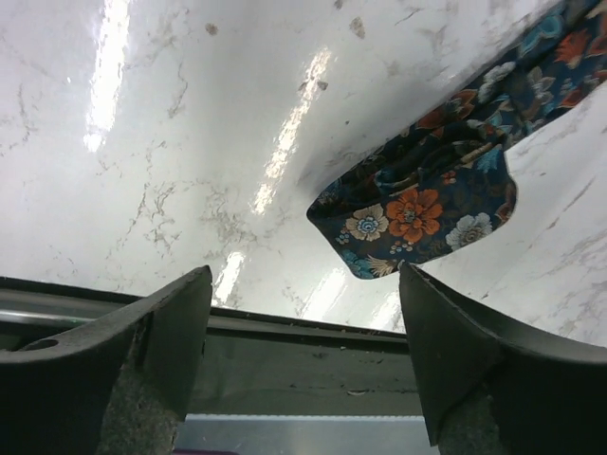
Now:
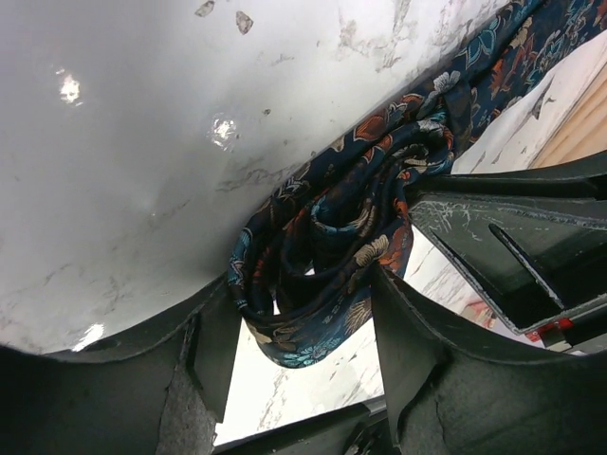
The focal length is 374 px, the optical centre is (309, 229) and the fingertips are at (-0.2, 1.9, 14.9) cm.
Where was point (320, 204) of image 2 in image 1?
[382, 170]
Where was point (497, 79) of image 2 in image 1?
[568, 51]
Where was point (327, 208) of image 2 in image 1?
[388, 172]
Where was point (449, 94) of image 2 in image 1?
[505, 80]
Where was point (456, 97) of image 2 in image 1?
[513, 81]
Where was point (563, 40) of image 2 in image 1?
out of view
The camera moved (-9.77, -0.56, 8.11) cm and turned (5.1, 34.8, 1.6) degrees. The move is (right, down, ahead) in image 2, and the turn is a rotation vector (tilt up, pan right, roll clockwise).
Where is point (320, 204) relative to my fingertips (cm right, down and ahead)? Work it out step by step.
Same point in image 1: (382, 170)
Lens distortion: small
With the camera's turn undone = (382, 170) rotated by (-5.1, -34.8, -1.6) degrees = (143, 203)
Parallax in x = 143 - 320 = -177 px
Pixels from centre = 143 - 309 = -166 px
Depth = (focal length * move right - pixels from centre * move ahead) / parallax = (374 * (-9.77) - (-166) * 8.11) / (-177) = (-3653.98 - (-1346.26)) / (-177) = -2307.72 / (-177) = 13.0 cm
Right of the camera = (x - centre x) * depth / focal length = (320 - 309) * 13.0 / 374 = 0.4 cm
Down from the camera = (y - centre y) * depth / focal length = (204 - 229) * 13.0 / 374 = -0.9 cm
From the fingertips = (right, down, depth) - fingertips = (0.4, -0.9, 13.0) - (-0.2, 1.9, 14.9) = (0.6, -2.8, -1.9) cm
Would the fingertips close on that exact spot? no
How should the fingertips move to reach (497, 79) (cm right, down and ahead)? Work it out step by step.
Same point in image 1: (568, 51)
Lens distortion: small
With the camera's turn undone = (568, 51) rotated by (-5.1, -34.8, -1.6) degrees = (301, 115)
Parallax in x = 301 - 497 = -196 px
Pixels from centre = 301 - 309 = -8 px
Depth = (focal length * move right - pixels from centre * move ahead) / parallax = (374 * (-9.77) - (-8) * 8.11) / (-196) = (-3653.98 - (-64.88)) / (-196) = -3589.1 / (-196) = 18.3 cm
Right of the camera ~ 9.4 cm
Down from the camera ~ -7.4 cm
From the fingertips = (right, down, depth) - fingertips = (9.4, -7.4, 18.3) - (-0.2, 1.9, 14.9) = (9.6, -9.3, 3.4) cm
Would the fingertips close on that exact spot? no
